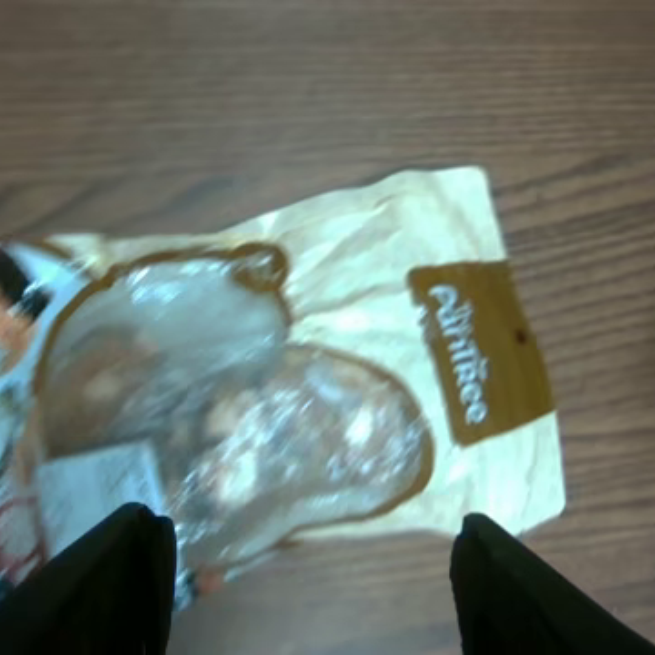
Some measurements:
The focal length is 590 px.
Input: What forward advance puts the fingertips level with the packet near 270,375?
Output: 13.4 cm more.
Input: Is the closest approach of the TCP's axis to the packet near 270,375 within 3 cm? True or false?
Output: False.
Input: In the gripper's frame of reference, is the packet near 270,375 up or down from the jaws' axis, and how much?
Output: It's 4.9 cm down in the gripper's frame.
